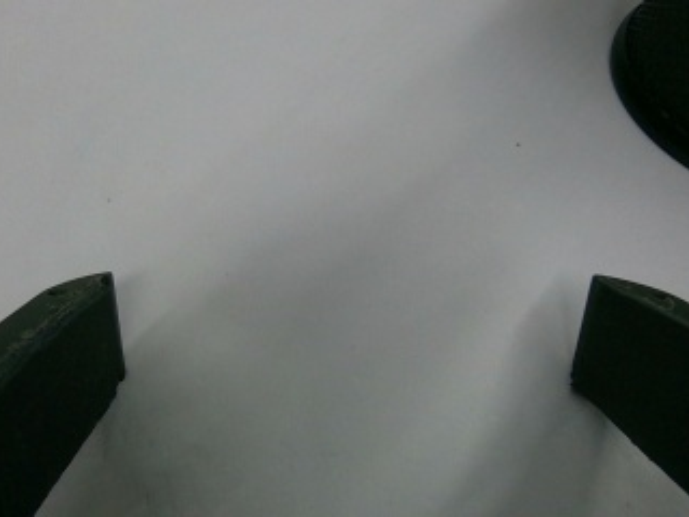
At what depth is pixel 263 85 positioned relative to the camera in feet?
0.44

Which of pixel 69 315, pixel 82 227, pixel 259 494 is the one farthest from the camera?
pixel 82 227

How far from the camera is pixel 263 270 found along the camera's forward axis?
109 mm

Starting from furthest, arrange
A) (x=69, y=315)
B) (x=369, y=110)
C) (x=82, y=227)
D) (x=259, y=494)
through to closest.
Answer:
(x=369, y=110) → (x=82, y=227) → (x=259, y=494) → (x=69, y=315)

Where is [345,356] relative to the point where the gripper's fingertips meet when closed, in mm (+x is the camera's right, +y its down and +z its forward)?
(0, 14, -13)

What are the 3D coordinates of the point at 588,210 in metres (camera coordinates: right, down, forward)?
(0.060, -0.012, 0.121)

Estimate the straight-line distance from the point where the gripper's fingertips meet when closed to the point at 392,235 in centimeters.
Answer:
1.7

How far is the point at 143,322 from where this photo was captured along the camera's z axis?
0.334ft

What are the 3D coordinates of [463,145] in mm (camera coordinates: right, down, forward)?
(32, -30, 128)

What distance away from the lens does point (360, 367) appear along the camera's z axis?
100mm

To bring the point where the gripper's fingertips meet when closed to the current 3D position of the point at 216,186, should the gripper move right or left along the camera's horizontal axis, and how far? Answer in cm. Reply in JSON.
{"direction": "left", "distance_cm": 3.3}

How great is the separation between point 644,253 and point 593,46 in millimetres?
70

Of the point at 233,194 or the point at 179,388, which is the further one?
the point at 233,194

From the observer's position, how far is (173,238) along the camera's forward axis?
111 millimetres

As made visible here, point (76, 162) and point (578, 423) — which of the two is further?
point (76, 162)

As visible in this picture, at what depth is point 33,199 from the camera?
11.4cm

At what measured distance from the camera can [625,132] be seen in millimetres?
133

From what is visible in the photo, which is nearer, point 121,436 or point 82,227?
point 121,436

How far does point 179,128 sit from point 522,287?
0.10 metres

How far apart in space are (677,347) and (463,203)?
0.194ft

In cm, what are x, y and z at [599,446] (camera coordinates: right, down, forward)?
(5.0, 3.7, 9.6)

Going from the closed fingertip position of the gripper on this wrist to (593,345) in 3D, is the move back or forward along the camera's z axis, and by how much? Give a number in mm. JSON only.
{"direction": "back", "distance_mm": 29}

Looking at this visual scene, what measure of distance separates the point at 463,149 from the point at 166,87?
8.7 cm

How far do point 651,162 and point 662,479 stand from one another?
0.08 m

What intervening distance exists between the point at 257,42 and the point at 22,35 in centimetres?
7.6

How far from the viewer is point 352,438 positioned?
9.4cm

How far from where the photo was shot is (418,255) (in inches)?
4.45
